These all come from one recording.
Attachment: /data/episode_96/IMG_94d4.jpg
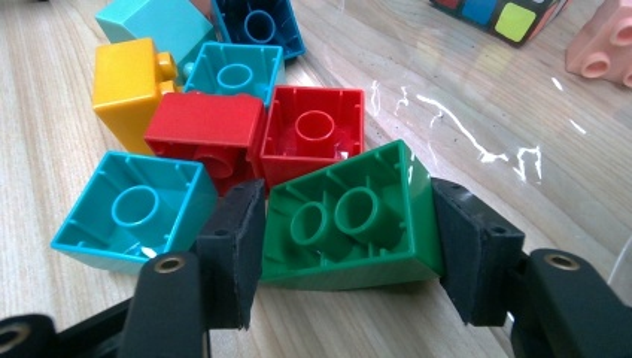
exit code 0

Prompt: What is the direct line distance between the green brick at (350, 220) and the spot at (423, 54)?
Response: 0.113 m

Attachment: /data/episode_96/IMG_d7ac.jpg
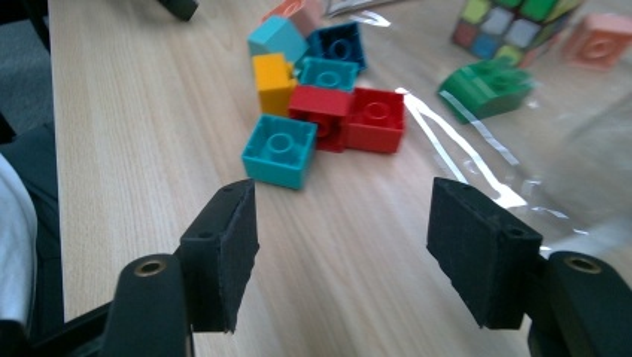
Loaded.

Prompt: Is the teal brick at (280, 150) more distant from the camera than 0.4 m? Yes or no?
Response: no

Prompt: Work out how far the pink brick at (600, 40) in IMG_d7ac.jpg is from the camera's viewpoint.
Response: 0.221 m

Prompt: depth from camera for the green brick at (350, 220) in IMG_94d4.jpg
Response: 0.079 m

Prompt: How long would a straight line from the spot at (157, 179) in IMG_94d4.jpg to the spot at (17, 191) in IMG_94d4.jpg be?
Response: 0.061 m

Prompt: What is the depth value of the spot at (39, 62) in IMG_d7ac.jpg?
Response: 1.127 m

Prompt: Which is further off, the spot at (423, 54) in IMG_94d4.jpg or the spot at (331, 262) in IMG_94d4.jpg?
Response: the spot at (423, 54) in IMG_94d4.jpg

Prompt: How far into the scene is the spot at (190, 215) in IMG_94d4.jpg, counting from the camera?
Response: 0.093 m

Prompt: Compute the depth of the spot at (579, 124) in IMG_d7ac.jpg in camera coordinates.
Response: 0.209 m

